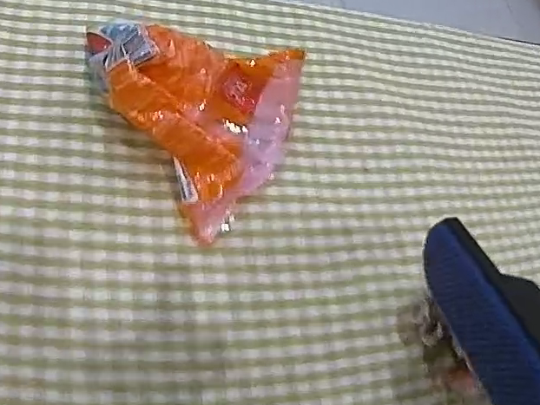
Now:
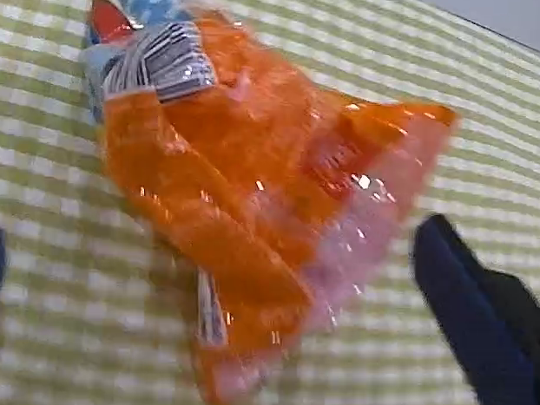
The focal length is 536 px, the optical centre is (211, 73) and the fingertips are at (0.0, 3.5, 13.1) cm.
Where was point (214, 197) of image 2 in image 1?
[170, 108]
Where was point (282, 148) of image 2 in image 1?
[201, 82]
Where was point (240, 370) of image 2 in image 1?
[210, 214]
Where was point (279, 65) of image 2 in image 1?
[191, 40]
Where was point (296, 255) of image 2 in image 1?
[226, 142]
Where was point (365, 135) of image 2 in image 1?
[252, 73]
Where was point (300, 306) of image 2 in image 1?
[233, 168]
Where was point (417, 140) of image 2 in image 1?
[285, 73]
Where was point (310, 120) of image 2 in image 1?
[212, 65]
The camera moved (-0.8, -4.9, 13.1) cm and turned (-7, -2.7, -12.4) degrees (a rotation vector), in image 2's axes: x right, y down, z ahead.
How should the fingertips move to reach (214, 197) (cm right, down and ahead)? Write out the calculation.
Same point in image 1: (170, 108)
Lens distortion: small
Without the rotation = (170, 108) rotated by (7, 2.7, 12.4) degrees = (196, 36)
Parallax in y = 36 - 197 = -161 px
Pixels from centre = 36 - 73 = -37 px
Depth = (focal length * move down - pixels from centre * move ahead) / parallax = (536 * (-4.9) - (-37) * 13.1) / (-161) = (-2626.4 - (-484.7)) / (-161) = -2141.7 / (-161) = 13.3 cm
Right of the camera = (x - centre x) * depth / focal length = (214 - 211) * 13.3 / 536 = 0.1 cm
Down from the camera = (y - centre y) * depth / focal length = (197 - 73) * 13.3 / 536 = 3.1 cm
Offset = (right, down, depth) - fingertips = (0.1, 3.1, 13.3) - (0.0, 3.5, 13.1) = (0.1, -0.4, 0.2) cm
Between the fingers? yes
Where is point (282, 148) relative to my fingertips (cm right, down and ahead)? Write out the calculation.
Same point in image 1: (201, 82)
Lens distortion: small
Without the rotation = (201, 82) rotated by (7, 2.7, 12.4) degrees = (231, 17)
Parallax in y = 17 - 148 = -131 px
Pixels from centre = 17 - 73 = -56 px
Depth = (focal length * move down - pixels from centre * move ahead) / parallax = (536 * (-4.9) - (-56) * 13.1) / (-131) = (-2626.4 - (-733.6)) / (-131) = -1892.8 / (-131) = 14.4 cm
Right of the camera = (x - centre x) * depth / focal length = (282 - 211) * 14.4 / 536 = 1.9 cm
Down from the camera = (y - centre y) * depth / focal length = (148 - 73) * 14.4 / 536 = 2.0 cm
Offset = (right, down, depth) - fingertips = (1.9, 2.0, 14.4) - (0.0, 3.5, 13.1) = (1.9, -1.5, 1.3) cm
Between the fingers? no
